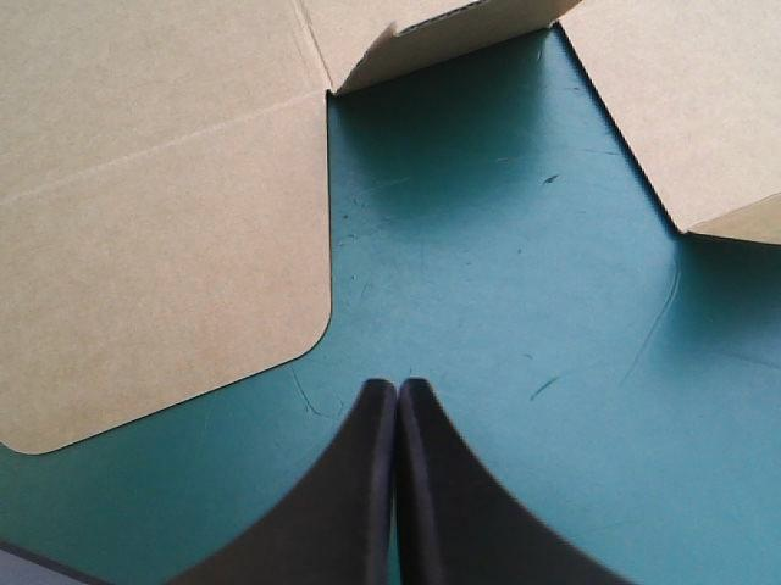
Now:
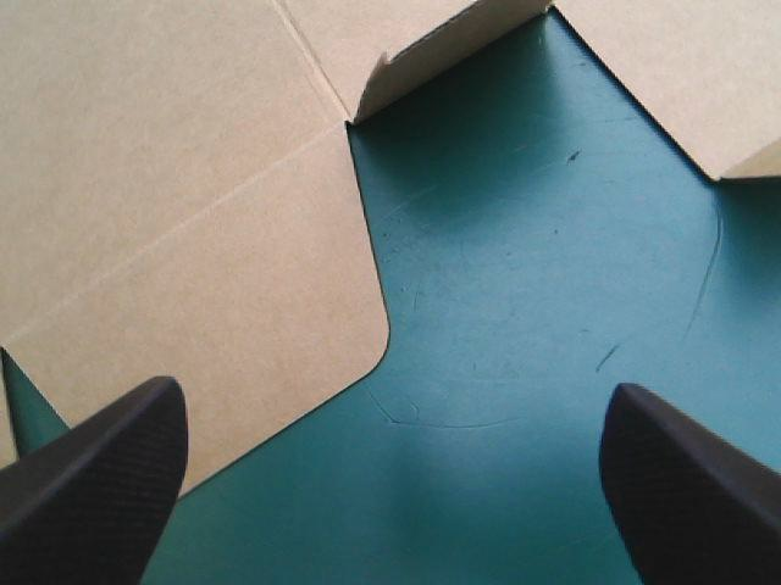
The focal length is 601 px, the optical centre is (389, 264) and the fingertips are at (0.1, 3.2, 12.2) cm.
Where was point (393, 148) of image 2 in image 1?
[371, 129]
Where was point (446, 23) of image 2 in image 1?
[463, 8]
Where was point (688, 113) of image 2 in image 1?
[668, 161]
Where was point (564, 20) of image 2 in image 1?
[566, 40]
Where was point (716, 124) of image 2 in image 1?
[693, 177]
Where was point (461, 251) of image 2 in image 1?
[421, 251]
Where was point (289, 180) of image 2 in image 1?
[254, 138]
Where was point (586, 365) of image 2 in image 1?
[521, 391]
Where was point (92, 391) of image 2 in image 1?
out of view
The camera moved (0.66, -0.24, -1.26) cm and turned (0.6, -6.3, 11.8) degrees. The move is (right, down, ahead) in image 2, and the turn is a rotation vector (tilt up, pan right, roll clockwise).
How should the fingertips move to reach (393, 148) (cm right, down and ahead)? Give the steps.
Match in image 1: (371, 129)
Lens distortion: small
Without the rotation = (371, 129) rotated by (-0.6, 6.3, -11.8) degrees = (410, 135)
Parallax in x = 410 - 393 = 17 px
Pixels from centre = 410 - 389 = 21 px
Depth = (focal length * move right - pixels from centre * move ahead) / parallax = (601 * 0.66 - 21 * (-1.26)) / 17 = (396.66 - (-26.46)) / 17 = 423.12 / 17 = 24.9 cm
Right of the camera = (x - centre x) * depth / focal length = (393 - 389) * 24.9 / 601 = 0.2 cm
Down from the camera = (y - centre y) * depth / focal length = (148 - 264) * 24.9 / 601 = -4.8 cm
Offset = (right, down, depth) - fingertips = (0.2, -4.8, 24.9) - (0.1, 3.2, 12.2) = (0.1, -8.0, 12.7) cm
Would the fingertips close on that exact spot? no
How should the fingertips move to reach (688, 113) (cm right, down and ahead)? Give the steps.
Match in image 1: (668, 161)
Lens distortion: small
Without the rotation = (668, 161) rotated by (-0.6, 6.3, -11.8) degrees = (723, 97)
Parallax in x = 723 - 688 = 35 px
Pixels from centre = 723 - 389 = 334 px
Depth = (focal length * move right - pixels from centre * move ahead) / parallax = (601 * 0.66 - 334 * (-1.26)) / 35 = (396.66 - (-420.84)) / 35 = 817.5 / 35 = 23.4 cm
Right of the camera ~ 11.5 cm
Down from the camera ~ -5.8 cm
Offset = (right, down, depth) - fingertips = (11.5, -5.8, 23.4) - (0.1, 3.2, 12.2) = (11.4, -9.0, 11.2) cm
Would the fingertips close on that exact spot? no
